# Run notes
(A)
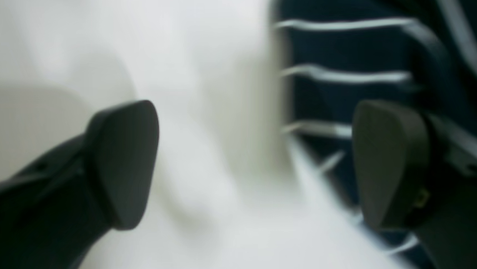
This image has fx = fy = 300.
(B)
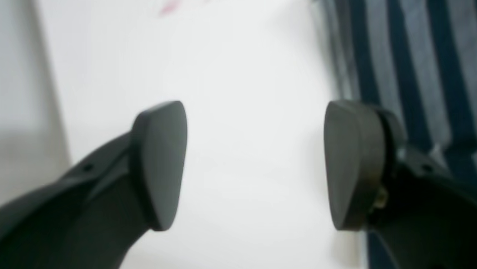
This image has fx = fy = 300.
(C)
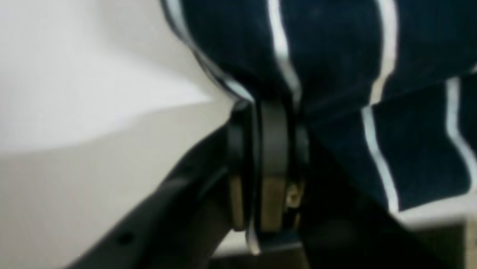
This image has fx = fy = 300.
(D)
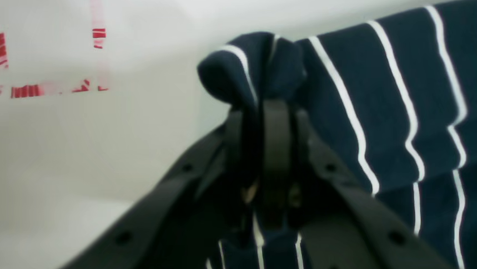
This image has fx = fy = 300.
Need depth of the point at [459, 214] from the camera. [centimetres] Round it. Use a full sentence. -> The point at [459, 214] is at a depth of 17 cm.
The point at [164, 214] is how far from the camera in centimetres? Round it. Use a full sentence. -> The distance between the lens and the point at [164, 214] is 7 cm.
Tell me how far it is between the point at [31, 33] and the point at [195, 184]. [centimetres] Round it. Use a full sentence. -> The point at [31, 33] and the point at [195, 184] sit about 22 cm from each other.
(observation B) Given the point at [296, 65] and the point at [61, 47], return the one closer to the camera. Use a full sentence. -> The point at [296, 65] and the point at [61, 47] differ in depth, and the closer of them is the point at [296, 65].
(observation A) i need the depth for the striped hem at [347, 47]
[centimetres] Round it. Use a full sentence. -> The distance between the camera and the striped hem at [347, 47] comes out to 15 cm.
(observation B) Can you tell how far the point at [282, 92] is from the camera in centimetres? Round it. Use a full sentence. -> Along the camera's viewing axis, the point at [282, 92] is 24 cm out.
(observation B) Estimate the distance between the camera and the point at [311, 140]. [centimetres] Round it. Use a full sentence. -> In camera coordinates, the point at [311, 140] has a depth of 23 cm.
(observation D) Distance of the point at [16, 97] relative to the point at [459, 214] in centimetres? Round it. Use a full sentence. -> The point at [459, 214] and the point at [16, 97] are 31 cm apart.
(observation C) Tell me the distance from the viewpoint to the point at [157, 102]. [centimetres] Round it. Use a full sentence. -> The distance from the camera to the point at [157, 102] is 12 cm.
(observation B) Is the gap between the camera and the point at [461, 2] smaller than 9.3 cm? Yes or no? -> no
